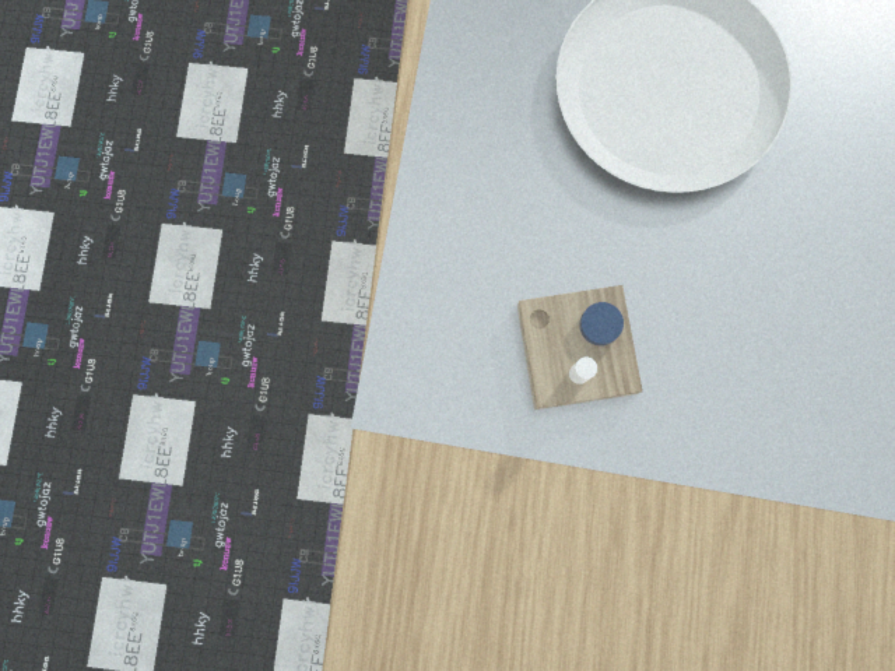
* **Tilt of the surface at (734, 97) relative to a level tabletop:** 0 degrees
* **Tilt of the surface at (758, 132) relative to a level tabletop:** 30 degrees
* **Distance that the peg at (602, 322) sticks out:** 0.01 metres
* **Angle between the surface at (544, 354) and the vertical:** 90 degrees
